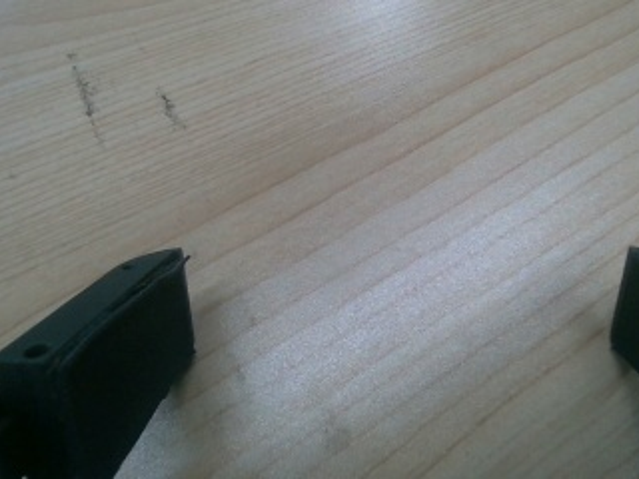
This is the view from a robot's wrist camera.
(1) distance from camera to point <24, 150>? Give it in inches.
Solution: 5.1
(2) Compute the norm of the vector from point <326, 56> to point <486, 226>. Give it in inches.
Solution: 2.9
(3) Depth ordering question: point <486, 226> in front of point <418, 74> relative to the camera?
Solution: yep
(4) Is point <114, 250> farther from the camera than point <326, 418>?
Solution: yep
(5) What's the z-distance of point <340, 68> from the camera? Give it in inches.
Solution: 5.3
(6) Tell me how far it is between point <24, 150> and point <418, 74>. Give it in inches.
Solution: 4.6
(7) How far does point <326, 56> lie from the point of view of this shot? Give it in inches.
Solution: 5.4
